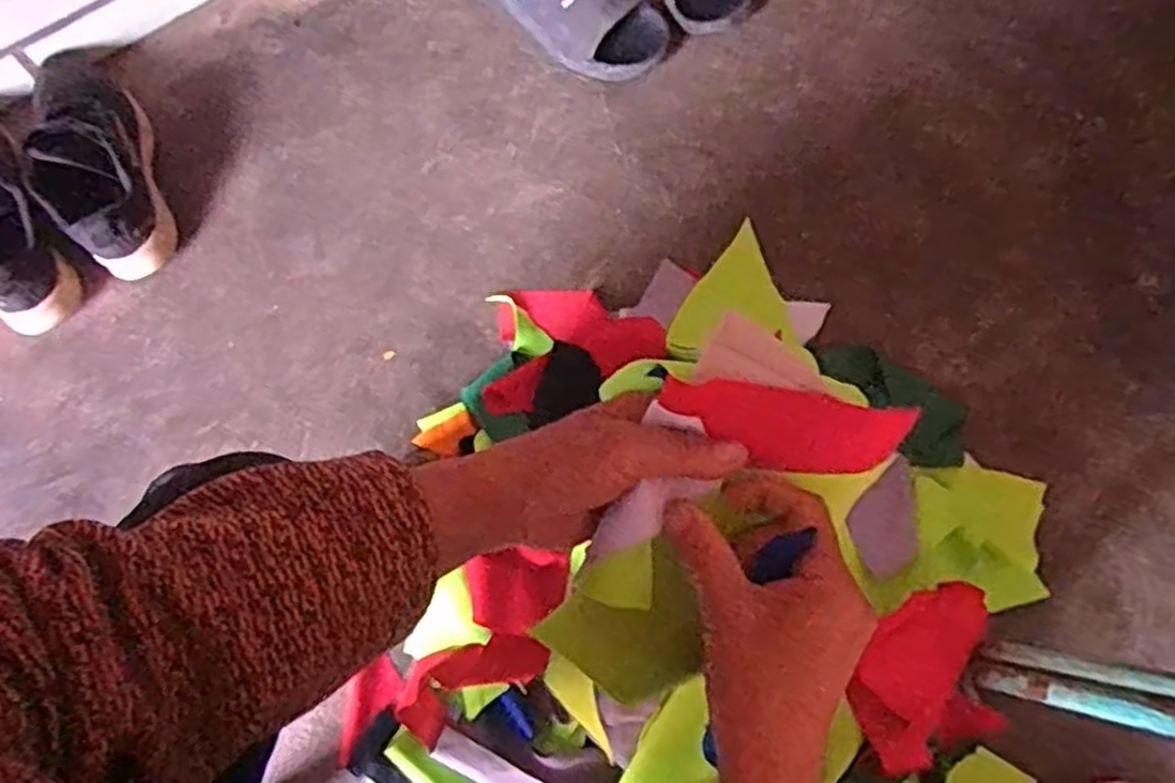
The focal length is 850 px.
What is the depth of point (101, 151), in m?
0.820
